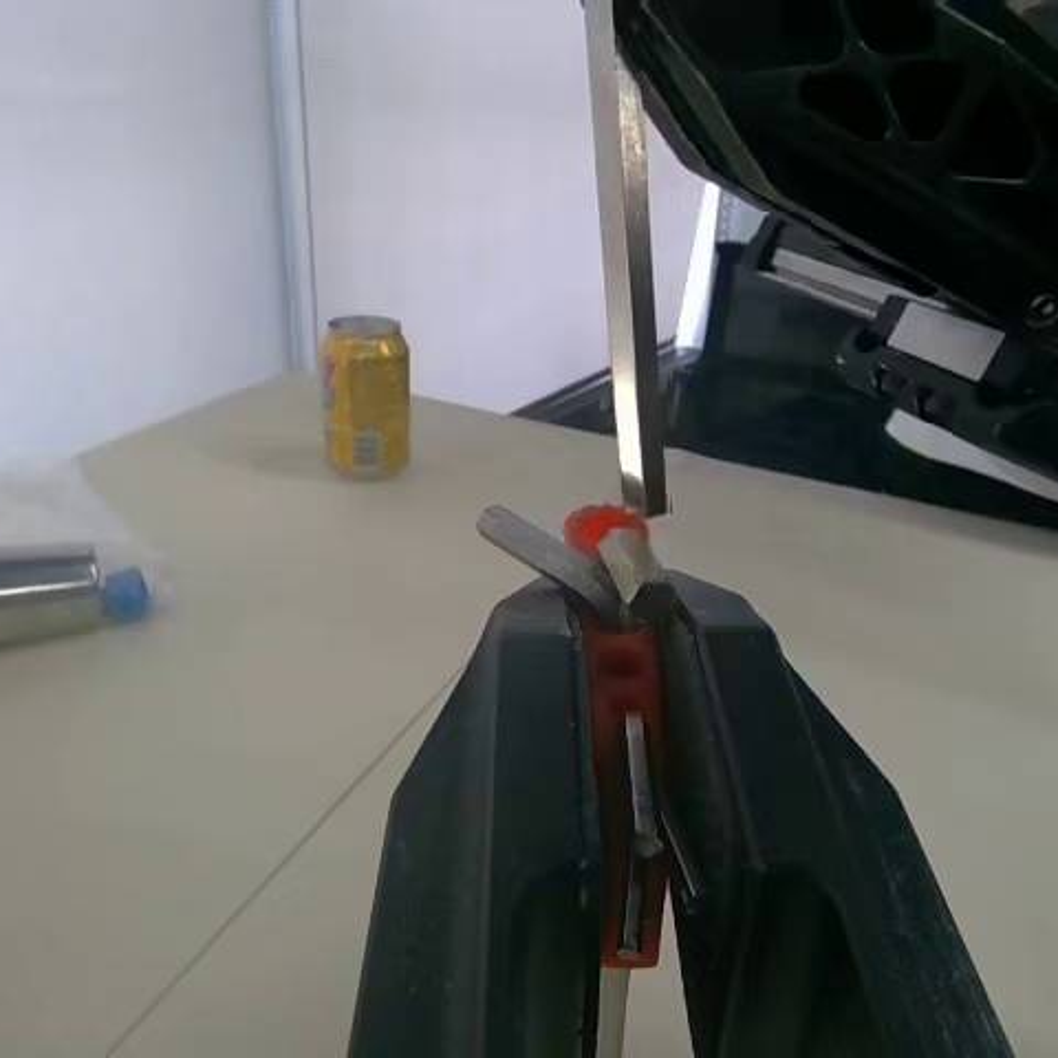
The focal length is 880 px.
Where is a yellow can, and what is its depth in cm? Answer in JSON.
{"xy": [364, 353], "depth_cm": 62.7}
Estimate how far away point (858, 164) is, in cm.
8.6
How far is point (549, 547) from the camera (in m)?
0.091
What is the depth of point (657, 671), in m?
0.080
